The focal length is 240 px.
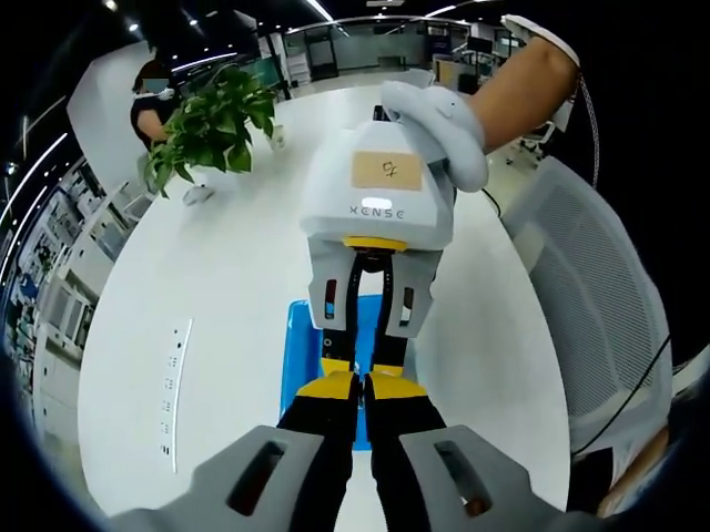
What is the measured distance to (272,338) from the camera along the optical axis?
0.988 feet

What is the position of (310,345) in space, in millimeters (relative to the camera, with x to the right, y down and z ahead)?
(-64, 100, 285)

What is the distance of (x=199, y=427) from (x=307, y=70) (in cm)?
670.2

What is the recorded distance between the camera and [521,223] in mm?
350

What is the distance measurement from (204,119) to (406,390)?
0.584 meters

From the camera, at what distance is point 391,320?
14.7cm

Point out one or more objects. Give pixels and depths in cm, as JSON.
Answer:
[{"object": "container", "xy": [296, 359], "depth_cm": 24.9}]

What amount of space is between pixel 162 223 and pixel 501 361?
932 millimetres

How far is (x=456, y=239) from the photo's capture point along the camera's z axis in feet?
1.195

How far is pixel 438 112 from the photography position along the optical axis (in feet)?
0.226

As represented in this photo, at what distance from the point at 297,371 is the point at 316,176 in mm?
232

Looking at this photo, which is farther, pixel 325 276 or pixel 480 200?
pixel 480 200

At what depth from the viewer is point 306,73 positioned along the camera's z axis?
14.224ft

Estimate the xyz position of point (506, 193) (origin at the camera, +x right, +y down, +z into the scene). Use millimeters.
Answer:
(1145, -579, 1507)

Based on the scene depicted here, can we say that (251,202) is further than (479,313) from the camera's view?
Yes

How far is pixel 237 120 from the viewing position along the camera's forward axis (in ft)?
1.228

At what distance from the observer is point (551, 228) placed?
29.3 centimetres

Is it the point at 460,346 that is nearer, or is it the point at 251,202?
the point at 460,346
